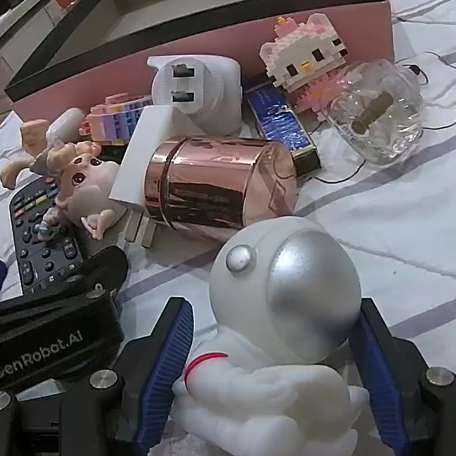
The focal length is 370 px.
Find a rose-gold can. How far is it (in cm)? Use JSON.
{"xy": [206, 188], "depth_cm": 13.9}
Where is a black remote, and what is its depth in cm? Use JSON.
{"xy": [51, 262], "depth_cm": 17.4}
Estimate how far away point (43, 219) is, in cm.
17.9
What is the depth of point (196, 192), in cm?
14.1
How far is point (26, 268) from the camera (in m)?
0.174
